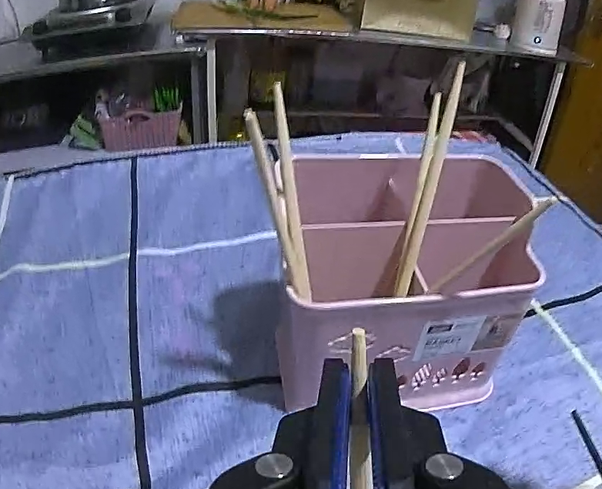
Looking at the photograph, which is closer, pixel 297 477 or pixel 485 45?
pixel 297 477

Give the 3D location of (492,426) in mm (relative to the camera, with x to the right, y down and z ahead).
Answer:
(126, 123, 283)

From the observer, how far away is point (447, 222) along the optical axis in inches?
10.34

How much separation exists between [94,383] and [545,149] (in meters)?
1.585

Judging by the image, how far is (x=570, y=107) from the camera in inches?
52.55

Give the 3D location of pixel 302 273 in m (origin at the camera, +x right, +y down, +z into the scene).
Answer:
(0.001, 0.015, 0.245)

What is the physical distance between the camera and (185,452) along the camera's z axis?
26.5cm

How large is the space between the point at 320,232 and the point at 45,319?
0.807ft

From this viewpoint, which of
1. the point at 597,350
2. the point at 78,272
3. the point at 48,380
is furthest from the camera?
the point at 78,272

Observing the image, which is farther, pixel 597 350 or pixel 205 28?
pixel 205 28

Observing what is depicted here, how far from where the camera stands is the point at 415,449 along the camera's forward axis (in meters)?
0.086

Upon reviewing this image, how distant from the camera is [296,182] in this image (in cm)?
28.4

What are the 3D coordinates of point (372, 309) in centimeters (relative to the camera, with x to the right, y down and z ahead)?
(3.5, 3.2, 22.9)

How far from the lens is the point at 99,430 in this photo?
27.2 cm

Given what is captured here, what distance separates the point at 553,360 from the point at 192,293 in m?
0.294

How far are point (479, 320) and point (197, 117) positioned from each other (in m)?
1.031

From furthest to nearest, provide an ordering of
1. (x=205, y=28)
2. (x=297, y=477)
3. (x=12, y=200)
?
(x=205, y=28)
(x=12, y=200)
(x=297, y=477)

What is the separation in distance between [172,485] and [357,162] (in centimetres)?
22.5

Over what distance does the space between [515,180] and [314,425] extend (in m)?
0.232

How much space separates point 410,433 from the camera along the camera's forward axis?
0.296ft

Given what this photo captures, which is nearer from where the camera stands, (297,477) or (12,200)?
(297,477)

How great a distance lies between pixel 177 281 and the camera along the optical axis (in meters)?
0.387

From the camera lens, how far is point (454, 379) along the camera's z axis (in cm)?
29.0
